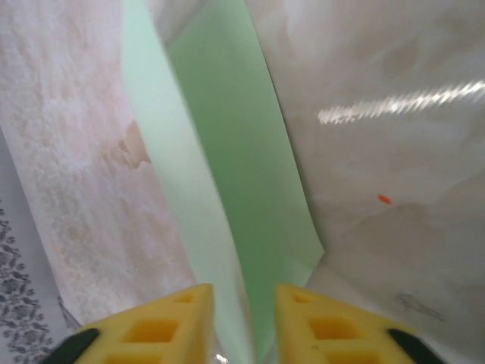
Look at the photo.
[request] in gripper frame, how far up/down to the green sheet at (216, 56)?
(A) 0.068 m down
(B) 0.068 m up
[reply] B
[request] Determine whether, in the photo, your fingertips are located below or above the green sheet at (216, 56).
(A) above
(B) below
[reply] B
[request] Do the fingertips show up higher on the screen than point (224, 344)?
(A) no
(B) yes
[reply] B
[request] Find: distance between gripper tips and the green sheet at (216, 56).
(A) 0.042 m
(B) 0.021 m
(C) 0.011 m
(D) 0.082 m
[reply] D
